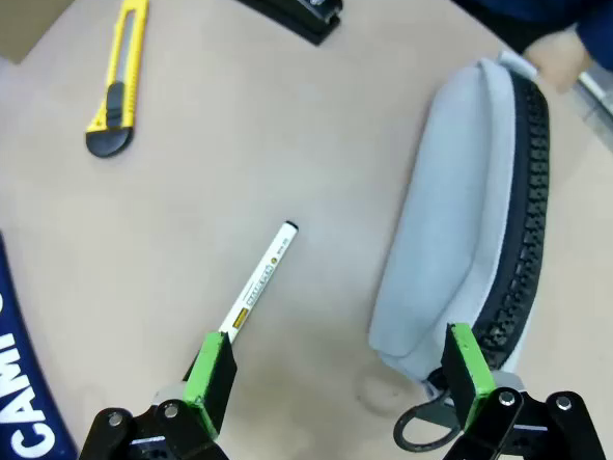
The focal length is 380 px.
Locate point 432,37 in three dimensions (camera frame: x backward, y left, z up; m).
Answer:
(-0.281, -0.106, 0.164)

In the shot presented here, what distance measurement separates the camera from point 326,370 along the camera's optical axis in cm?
24.1

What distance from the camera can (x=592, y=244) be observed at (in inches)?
10.79

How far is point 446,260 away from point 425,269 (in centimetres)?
1.5

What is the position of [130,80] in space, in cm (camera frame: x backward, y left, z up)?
(-24.2, 13.0, 11.0)

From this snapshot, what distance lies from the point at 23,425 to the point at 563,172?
0.478m

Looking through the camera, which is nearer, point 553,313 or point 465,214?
point 465,214

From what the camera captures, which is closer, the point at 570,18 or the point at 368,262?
the point at 368,262

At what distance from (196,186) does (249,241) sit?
0.172 feet

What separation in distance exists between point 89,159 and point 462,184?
0.252 m

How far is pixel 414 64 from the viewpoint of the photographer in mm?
275

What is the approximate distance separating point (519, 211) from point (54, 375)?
320 mm

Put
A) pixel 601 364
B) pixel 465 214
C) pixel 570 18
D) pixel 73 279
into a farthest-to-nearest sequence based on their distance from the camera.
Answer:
pixel 570 18
pixel 601 364
pixel 73 279
pixel 465 214

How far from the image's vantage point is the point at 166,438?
0.082 meters

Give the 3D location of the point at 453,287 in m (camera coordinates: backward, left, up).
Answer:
(-0.188, -0.078, -0.030)

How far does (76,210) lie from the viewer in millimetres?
237

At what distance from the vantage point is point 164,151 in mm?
248

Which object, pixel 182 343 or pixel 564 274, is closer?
pixel 182 343

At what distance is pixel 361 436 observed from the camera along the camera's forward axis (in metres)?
0.237

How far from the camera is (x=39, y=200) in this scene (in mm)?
235

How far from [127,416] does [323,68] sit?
0.844 feet

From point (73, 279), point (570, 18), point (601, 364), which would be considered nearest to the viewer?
point (73, 279)

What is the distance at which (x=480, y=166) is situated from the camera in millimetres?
194
